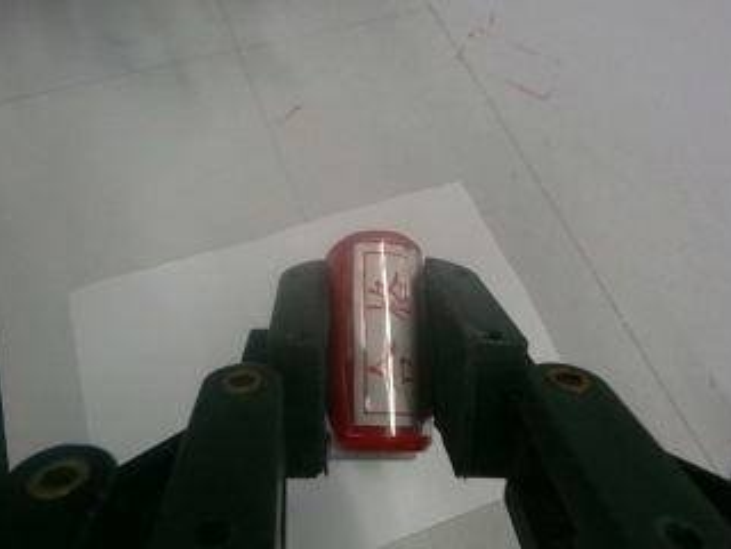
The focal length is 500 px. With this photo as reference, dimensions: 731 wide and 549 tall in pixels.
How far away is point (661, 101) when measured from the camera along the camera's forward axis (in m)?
0.223

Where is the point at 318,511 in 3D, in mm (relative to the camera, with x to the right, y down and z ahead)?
(-14, 67, 140)

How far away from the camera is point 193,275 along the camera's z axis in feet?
0.535

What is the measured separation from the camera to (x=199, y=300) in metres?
0.160

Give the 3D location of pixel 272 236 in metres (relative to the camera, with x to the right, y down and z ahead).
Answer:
(-0.033, -0.013, 0.173)

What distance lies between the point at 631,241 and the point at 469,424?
0.146 meters

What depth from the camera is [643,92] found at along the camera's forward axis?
22.3 cm

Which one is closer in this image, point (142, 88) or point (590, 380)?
point (590, 380)

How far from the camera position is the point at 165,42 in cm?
20.3

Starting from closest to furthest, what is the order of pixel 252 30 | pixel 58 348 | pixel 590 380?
1. pixel 590 380
2. pixel 58 348
3. pixel 252 30

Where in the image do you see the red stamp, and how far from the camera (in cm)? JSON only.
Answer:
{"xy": [378, 341], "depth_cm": 9.1}

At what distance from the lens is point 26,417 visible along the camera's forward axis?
139 millimetres

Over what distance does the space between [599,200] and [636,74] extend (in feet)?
0.242

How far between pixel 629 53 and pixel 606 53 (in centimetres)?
1.1

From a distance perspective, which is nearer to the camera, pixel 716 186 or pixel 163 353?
pixel 163 353

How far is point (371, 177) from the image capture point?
0.620 ft

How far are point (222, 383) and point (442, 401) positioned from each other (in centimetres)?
3.8

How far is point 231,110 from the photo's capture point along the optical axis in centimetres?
19.3
